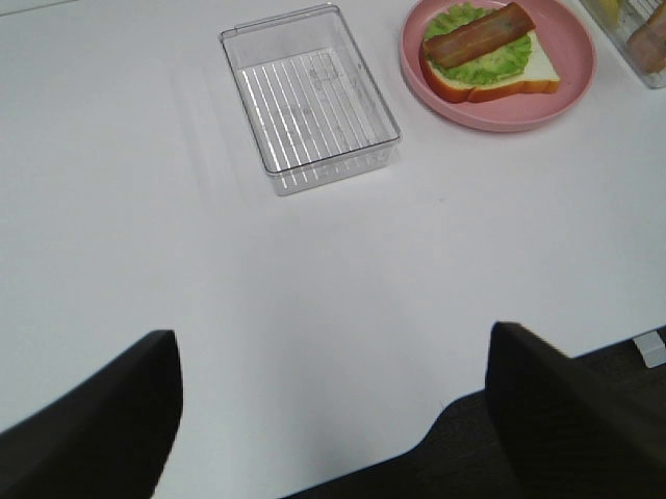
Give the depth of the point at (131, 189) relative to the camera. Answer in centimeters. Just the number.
50.4

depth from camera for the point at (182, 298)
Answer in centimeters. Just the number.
45.4

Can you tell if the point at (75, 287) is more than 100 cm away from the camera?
No

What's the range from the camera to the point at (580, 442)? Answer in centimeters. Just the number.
8.2

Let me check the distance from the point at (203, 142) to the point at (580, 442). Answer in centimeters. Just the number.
49.4

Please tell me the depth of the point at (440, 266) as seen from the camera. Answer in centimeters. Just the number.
47.0

